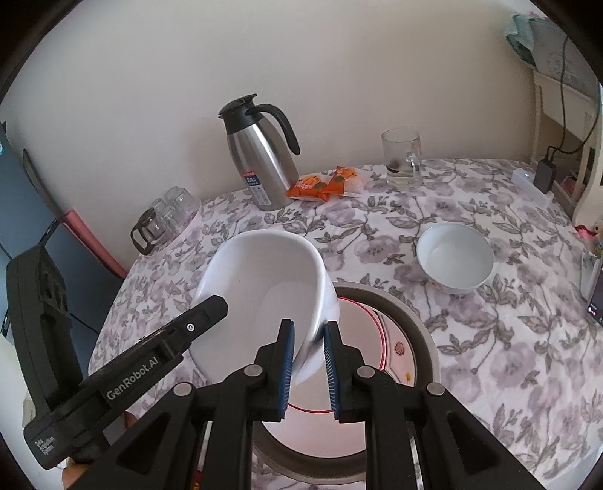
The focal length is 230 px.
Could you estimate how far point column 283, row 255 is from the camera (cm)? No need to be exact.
16cm
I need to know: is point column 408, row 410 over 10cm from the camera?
no
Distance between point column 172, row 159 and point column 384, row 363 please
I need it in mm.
819mm
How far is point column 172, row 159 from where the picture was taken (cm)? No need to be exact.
63cm
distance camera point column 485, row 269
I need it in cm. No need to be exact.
24cm
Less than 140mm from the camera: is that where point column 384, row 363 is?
no
